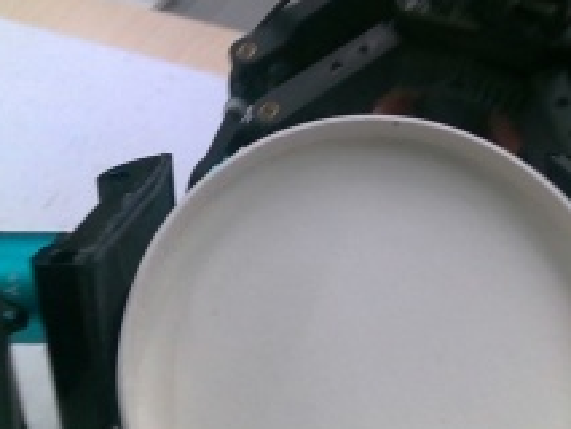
Q: The spot at pixel (x=430, y=108) and the spot seen at (x=382, y=390): which is further from the camera?
A: the spot at pixel (x=430, y=108)
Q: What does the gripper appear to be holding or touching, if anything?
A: The gripper appears to be holding or touching a round white dish-like object with a raised rim.
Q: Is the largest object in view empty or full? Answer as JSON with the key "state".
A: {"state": "empty"}
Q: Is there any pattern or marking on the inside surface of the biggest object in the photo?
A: No, its inside surface looks smooth and plain.
Q: The spot at pixel (x=331, y=210) — depth in cm?
A: 8.1 cm
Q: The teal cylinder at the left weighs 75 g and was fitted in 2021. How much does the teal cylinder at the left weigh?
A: The teal cylinder weighs 75 g.
